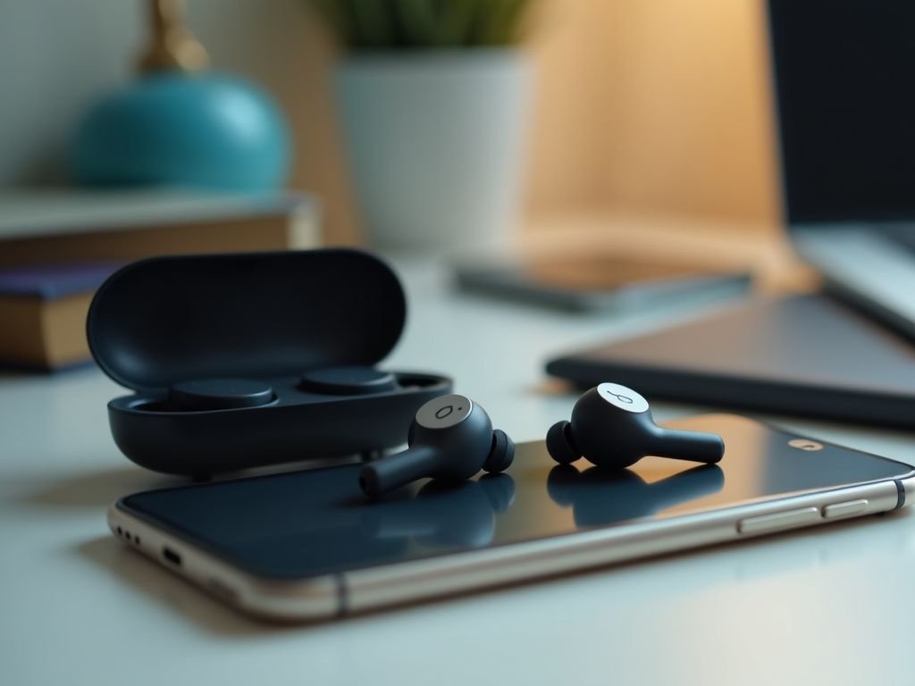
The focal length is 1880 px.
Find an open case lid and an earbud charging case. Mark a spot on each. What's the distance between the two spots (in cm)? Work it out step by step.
Open case lid: pixel (244, 316), depth ≈ 42.3 cm
Earbud charging case: pixel (257, 351), depth ≈ 42.5 cm
Gap in the image plane ≈ 0.8 cm
Depth gap = 42.5 - 42.3 = 0.2 cm
Distance = sqrt(gap in the image plane^2 + depth gap^2) = sqrt(0.8^2 + 0.2^2) = 0.8 cm
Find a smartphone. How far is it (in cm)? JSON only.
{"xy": [492, 522], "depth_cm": 34.7}
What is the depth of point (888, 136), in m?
0.62
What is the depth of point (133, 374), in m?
0.41
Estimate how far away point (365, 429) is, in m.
0.40
